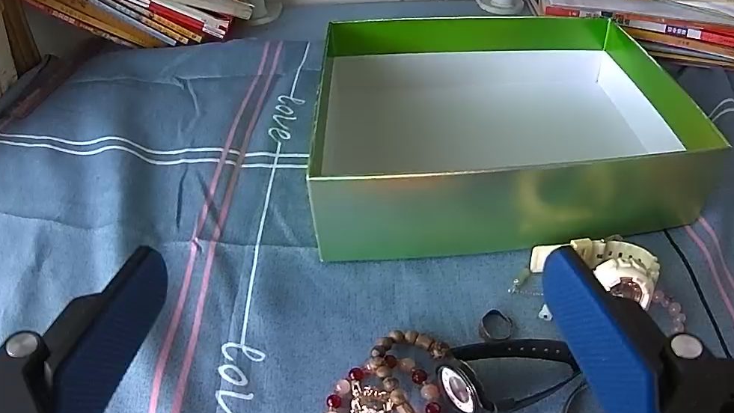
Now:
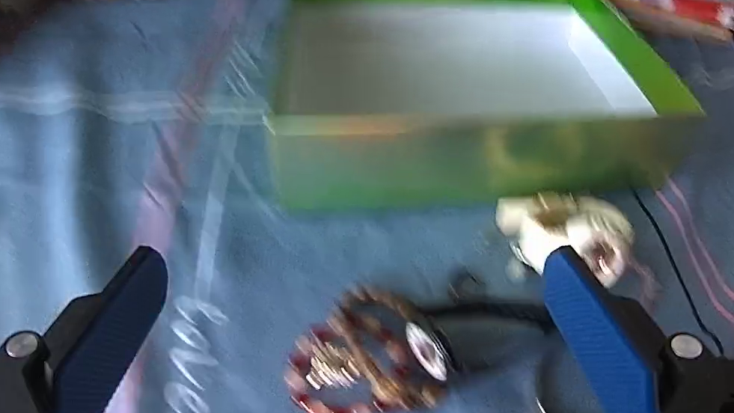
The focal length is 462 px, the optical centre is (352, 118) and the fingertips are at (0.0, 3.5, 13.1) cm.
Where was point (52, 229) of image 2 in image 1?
[95, 271]
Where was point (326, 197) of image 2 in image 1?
[364, 245]
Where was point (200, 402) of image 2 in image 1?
out of view
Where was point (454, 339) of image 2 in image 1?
[484, 378]
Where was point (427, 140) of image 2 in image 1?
[460, 184]
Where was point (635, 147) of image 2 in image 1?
[664, 183]
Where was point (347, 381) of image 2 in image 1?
out of view
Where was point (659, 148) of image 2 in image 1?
[688, 183]
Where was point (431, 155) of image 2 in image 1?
[464, 199]
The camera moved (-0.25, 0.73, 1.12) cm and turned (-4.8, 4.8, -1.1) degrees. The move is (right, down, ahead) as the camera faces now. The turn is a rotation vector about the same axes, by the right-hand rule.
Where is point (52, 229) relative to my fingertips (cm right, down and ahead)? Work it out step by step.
Match in image 1: (95, 271)
Lens distortion: too large to triangulate
Depth ≈ 25.7 cm
Right of the camera ≈ -20.3 cm
Down from the camera ≈ 7.5 cm
From the fingertips = (right, down, depth) − fingertips = (-20.3, 7.5, 25.7) − (0.0, 3.5, 13.1) = (-20.3, 4.0, 12.6) cm
Between the fingers? no
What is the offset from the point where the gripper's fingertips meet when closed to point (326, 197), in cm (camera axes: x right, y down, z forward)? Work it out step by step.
Match in image 1: (364, 245)
Lens distortion: small
Corrected for the turn = (364, 245) rotated by (4.8, -4.8, 1.1) degrees = (323, 204)
Parallax in y = 204 − 197 = 7 px, too small to triangulate
Depth ≈ 26.4 cm
Right of the camera = (x − centre x) × depth ÷ focal length = (326 − 352) × 26.4 ÷ 462 = -1.5 cm
Down from the camera = (y − centre y) × depth ÷ focal length = (197 − 118) × 26.4 ÷ 462 = 4.5 cm
From the fingertips = (right, down, depth) − fingertips = (-1.5, 4.5, 26.4) − (0.0, 3.5, 13.1) = (-1.5, 1.0, 13.3) cm
Between the fingers? no
